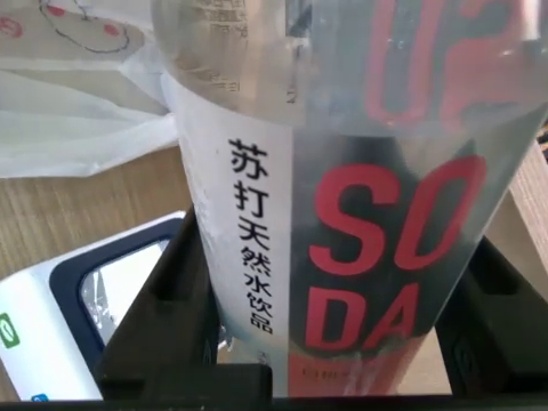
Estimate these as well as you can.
what depth is point [57, 22] at
about 315 millimeters

From where this photo was taken, how far away is point [65, 203]?
about 275 millimeters

Distance of point [59, 115] from camera < 100 millimeters? True or false?
false

Given 100 millimeters, is point [306, 299] nearer the camera than that? True or false?
true

For point [56, 344] and point [459, 232], whose distance to the camera is larger?
point [56, 344]

What's the camera depth reading for point [354, 377]?
about 87 millimeters

How far are point [65, 203] and point [306, 299] from each other?
about 261 millimeters

Now find how far point [59, 115] is from point [459, 232].
about 295 millimeters

